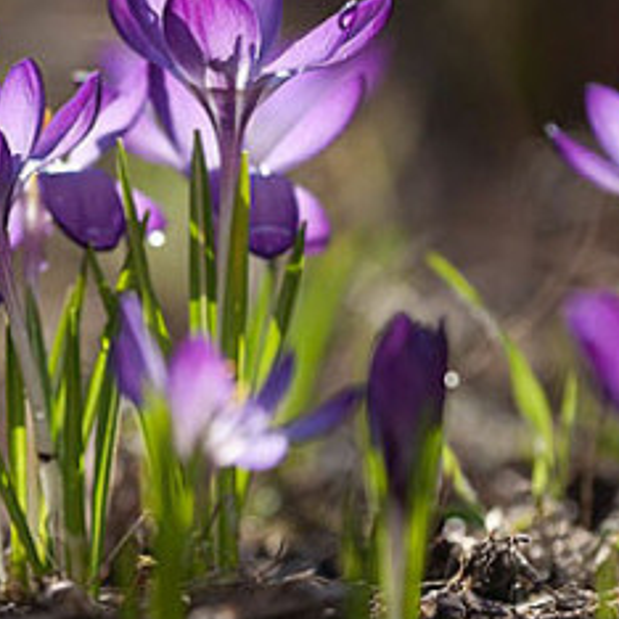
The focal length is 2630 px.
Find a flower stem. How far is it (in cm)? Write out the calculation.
Pixel: (33, 387)
Endpoints: (3, 242), (67, 570)
Apparent size = √((67 − 3)² + (570 − 242)²) = 334 px
Real size ≈ 6.8 cm
Depth = focal length × real size ÷ apparent size = 2630 × 6.8 ÷ 334 = 53.5 cm
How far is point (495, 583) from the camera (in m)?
0.567
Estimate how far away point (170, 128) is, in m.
0.558
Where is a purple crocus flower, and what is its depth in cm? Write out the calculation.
Pixel: (231, 38)
Endpoints: (109, 14), (361, 51)
Apparent size = √((361 − 109)² + (51 − 14)²) = 255 px
Real size ≈ 5.0 cm
Depth = focal length × real size ÷ apparent size = 2630 × 5.0 ÷ 255 = 51.6 cm
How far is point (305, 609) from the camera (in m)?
0.514
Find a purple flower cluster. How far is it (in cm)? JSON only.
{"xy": [35, 146], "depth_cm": 51.6}
